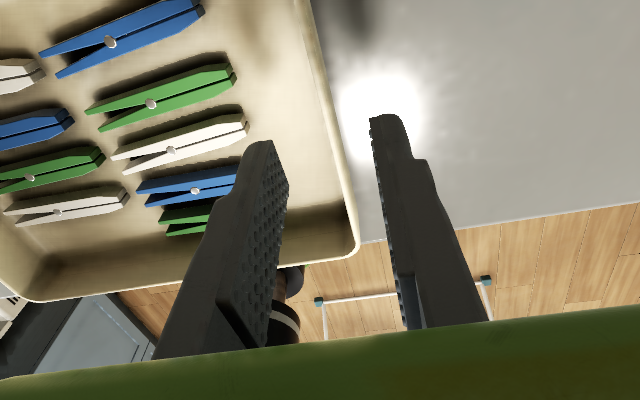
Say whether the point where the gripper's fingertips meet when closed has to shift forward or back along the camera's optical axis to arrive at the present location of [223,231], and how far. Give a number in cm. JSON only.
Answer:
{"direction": "back", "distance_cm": 5.1}

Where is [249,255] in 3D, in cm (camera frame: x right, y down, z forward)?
(-1.7, 1.4, 9.0)

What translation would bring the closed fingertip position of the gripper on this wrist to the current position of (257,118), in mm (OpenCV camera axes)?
(-34, -17, 41)

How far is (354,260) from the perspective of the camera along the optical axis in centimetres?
149.4

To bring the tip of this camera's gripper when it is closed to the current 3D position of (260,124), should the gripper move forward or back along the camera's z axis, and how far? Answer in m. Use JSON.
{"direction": "forward", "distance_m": 0.043}

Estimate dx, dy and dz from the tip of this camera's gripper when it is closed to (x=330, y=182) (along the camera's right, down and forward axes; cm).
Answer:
(0.3, 1.5, 6.5)

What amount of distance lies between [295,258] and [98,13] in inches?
5.85

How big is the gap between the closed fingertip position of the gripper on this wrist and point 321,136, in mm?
47

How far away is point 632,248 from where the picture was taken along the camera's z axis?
1.413 metres

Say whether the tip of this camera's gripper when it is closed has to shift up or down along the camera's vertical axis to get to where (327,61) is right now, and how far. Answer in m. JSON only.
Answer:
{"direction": "up", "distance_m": 0.040}

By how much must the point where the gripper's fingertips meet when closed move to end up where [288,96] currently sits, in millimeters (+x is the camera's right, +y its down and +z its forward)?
(-18, -26, 33)

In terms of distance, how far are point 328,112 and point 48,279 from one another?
228 millimetres

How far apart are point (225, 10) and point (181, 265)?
0.148 meters

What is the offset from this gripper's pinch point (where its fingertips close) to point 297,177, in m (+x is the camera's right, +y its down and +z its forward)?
(-0.015, 0.012, 0.063)

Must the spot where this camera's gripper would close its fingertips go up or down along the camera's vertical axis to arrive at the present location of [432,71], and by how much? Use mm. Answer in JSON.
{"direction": "up", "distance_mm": 36}

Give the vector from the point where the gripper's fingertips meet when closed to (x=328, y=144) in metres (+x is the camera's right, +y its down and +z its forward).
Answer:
(0.002, -0.005, 0.049)

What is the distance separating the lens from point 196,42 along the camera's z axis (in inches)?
6.42

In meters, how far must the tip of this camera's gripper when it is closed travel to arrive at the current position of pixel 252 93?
0.055

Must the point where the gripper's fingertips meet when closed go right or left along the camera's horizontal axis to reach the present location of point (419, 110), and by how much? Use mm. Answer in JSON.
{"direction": "right", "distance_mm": 47}

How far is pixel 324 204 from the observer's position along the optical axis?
21.9cm
